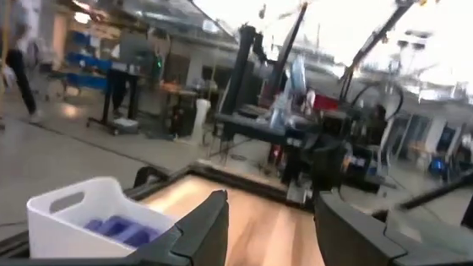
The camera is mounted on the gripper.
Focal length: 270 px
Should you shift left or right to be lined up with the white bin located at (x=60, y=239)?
left
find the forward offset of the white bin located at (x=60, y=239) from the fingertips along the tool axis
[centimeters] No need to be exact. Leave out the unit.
15
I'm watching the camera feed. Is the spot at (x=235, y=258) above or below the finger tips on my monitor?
below
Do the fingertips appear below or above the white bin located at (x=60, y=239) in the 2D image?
above
